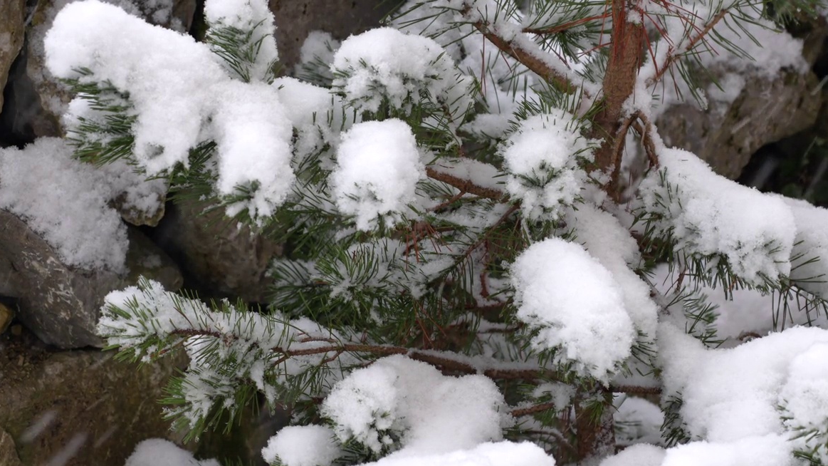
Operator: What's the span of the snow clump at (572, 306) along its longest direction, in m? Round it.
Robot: Best guess, 0.2 m.
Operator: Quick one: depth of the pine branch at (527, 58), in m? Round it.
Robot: The pine branch at (527, 58) sits about 1.4 m away.
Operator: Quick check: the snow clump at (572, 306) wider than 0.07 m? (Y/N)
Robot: Y
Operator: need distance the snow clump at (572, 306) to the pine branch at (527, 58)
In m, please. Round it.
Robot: Around 0.5 m.
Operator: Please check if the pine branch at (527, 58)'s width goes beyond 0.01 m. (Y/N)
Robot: Y
